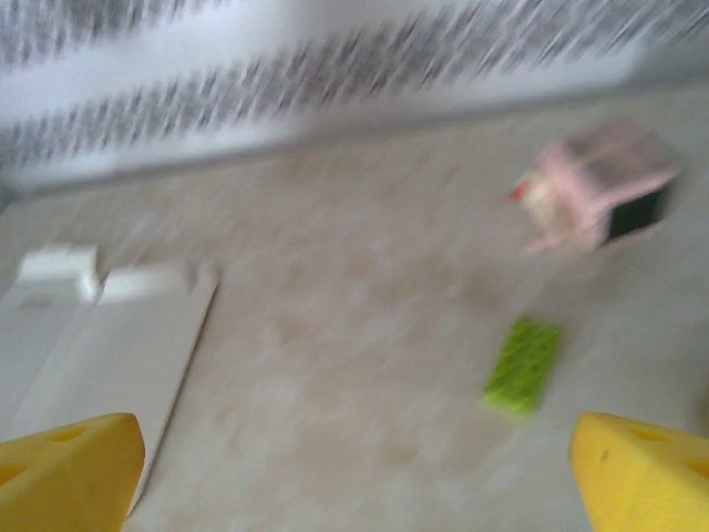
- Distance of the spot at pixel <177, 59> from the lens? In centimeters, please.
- around 50.0 cm
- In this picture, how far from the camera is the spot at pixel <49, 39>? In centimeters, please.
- around 51.1 cm
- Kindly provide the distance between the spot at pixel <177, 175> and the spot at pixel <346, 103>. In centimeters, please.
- around 25.9 cm
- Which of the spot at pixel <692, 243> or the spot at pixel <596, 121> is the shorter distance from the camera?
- the spot at pixel <692, 243>
